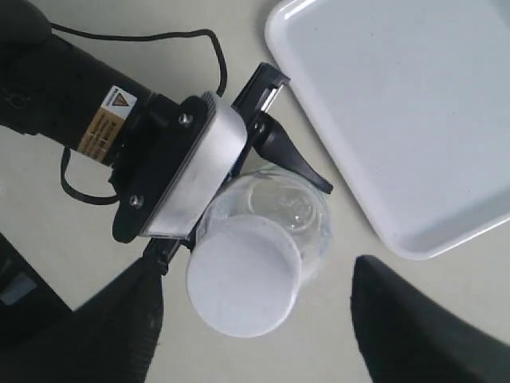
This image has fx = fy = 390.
- Compute the left/right, up/down and forward/back components of the move to the tray at column 399, row 104, in the hand frame. A rough figure will do. Answer in a sentence.
- For the tool tip to get to the tray at column 399, row 104, move it 13 cm to the right, 1 cm up and 24 cm forward.
- Teleop check — nudging the hand 3 cm forward, would it still be short of the cap at column 242, row 275?
- No.
